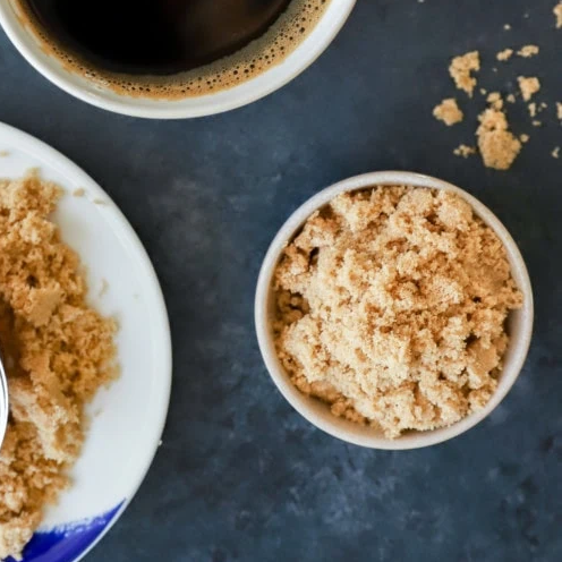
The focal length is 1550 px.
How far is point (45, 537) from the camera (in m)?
0.397
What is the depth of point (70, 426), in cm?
39.0
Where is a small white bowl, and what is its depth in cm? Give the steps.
Pixel: (318, 406)
Endpoints: (255, 315), (531, 324)
Apparent size = √((531 - 255)² + (324 - 315)²) = 276 px
Actual size ≈ 6.8 cm
Depth = focal length × actual size / apparent size = 1550 × 6.8 / 276 = 38.2 cm
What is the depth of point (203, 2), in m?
0.378
